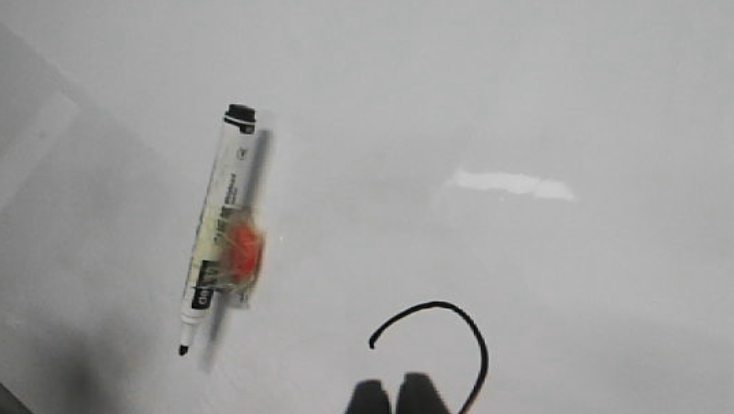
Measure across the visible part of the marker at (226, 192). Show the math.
True size ≈ 12.0 cm
Opposite edges: (199, 324), (245, 107)
Apparent size = √((245 - 199)² + (324 - 107)²) = 222 px
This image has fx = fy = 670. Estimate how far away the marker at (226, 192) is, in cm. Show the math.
Depth = focal length · true size / apparent size = 670 · 12.0 / 222 = 36.2 cm
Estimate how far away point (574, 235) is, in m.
0.233
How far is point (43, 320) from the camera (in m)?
0.550
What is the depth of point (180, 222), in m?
0.411
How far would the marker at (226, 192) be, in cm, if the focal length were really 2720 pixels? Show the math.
Depth = focal length · true size / apparent size = 2720 · 12.0 / 222 = 147.0 cm
